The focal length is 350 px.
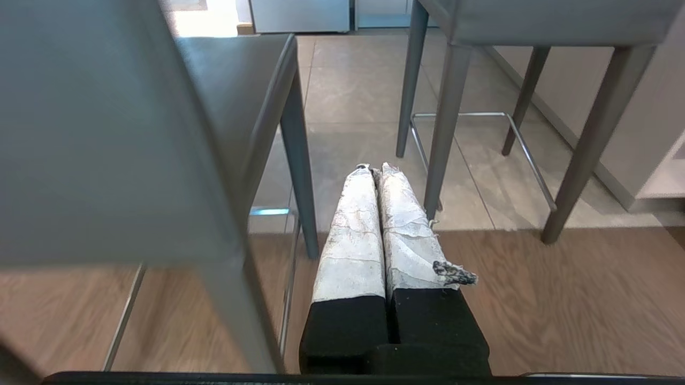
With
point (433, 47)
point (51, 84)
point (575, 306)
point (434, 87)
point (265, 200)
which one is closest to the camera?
point (51, 84)

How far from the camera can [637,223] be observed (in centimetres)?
102.9

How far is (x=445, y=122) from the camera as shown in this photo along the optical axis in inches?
29.06

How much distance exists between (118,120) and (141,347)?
79.7 centimetres

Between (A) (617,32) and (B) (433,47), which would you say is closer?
(A) (617,32)

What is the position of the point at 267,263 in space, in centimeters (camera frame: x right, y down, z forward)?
(-20.4, 18.9, 94.5)

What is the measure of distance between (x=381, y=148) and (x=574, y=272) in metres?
0.74

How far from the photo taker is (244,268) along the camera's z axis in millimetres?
294

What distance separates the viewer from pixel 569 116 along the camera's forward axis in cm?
124.6

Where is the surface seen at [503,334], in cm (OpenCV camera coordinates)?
(37.0, 32.2, 78.7)

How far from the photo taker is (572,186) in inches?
33.25

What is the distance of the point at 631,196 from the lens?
0.97 m

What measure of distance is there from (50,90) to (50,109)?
12 millimetres

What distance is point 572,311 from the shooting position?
824 millimetres

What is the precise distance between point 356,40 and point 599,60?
1.44m

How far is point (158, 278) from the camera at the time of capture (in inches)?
35.90

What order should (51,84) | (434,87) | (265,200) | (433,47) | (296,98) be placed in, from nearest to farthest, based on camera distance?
(51,84) < (296,98) < (265,200) < (434,87) < (433,47)

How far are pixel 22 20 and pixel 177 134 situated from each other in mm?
74

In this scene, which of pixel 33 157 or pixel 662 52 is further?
pixel 662 52

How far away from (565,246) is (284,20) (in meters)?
2.09

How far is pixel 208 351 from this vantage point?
772 mm

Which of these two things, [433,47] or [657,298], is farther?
[433,47]

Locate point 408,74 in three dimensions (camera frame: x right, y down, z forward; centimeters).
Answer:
(20.5, -37.6, 108.3)
